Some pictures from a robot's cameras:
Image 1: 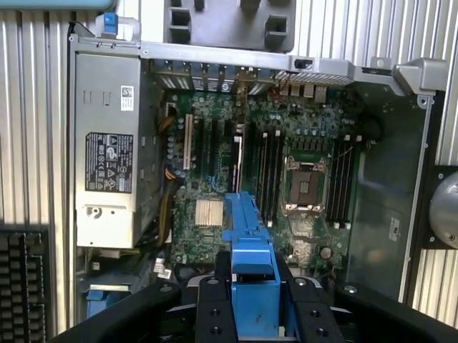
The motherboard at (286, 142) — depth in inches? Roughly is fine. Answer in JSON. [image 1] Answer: {"estimate_in": 18}
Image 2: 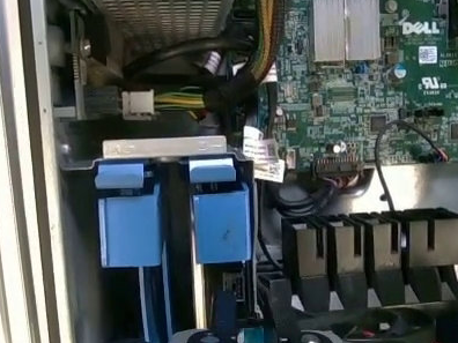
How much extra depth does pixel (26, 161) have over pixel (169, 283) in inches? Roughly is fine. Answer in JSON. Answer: {"estimate_in": 4}
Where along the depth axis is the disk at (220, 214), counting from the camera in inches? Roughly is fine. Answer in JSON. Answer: {"estimate_in": 7}
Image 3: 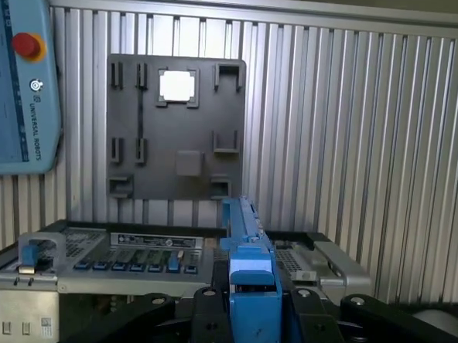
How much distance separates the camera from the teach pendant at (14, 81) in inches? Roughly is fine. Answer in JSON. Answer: {"estimate_in": 16}
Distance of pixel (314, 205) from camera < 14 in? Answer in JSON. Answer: {"estimate": false}
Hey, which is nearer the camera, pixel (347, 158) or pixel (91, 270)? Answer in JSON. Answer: {"estimate": "pixel (91, 270)"}
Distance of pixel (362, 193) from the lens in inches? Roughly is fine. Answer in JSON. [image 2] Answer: {"estimate_in": 13}
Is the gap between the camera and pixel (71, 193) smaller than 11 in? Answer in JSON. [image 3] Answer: {"estimate": false}
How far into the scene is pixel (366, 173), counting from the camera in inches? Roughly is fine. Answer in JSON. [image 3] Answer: {"estimate_in": 20}
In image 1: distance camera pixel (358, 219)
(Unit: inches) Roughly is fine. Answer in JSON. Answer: {"estimate_in": 19}
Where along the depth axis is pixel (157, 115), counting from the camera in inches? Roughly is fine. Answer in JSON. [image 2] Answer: {"estimate_in": 9}
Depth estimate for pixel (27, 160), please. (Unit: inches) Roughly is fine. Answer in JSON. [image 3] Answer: {"estimate_in": 17}
